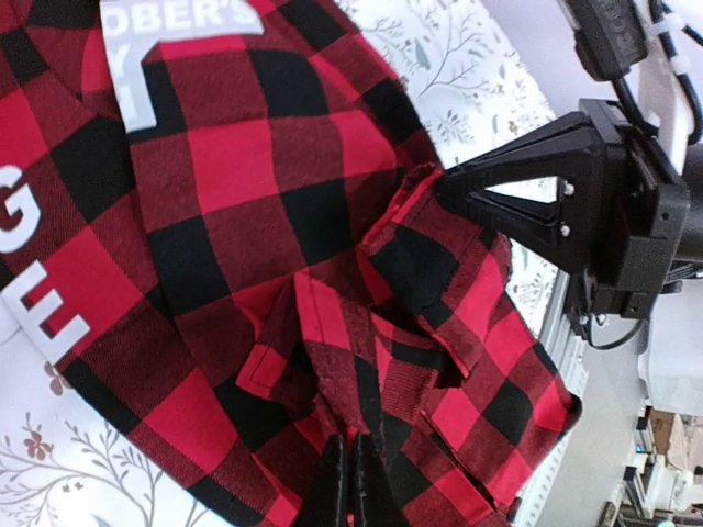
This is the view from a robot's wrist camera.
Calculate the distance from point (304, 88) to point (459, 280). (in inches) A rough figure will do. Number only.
5
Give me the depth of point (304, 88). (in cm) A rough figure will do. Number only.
17
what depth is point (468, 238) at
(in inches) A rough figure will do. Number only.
7
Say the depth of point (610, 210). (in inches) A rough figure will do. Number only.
5
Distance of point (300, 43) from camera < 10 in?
yes
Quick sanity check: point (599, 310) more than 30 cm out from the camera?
no
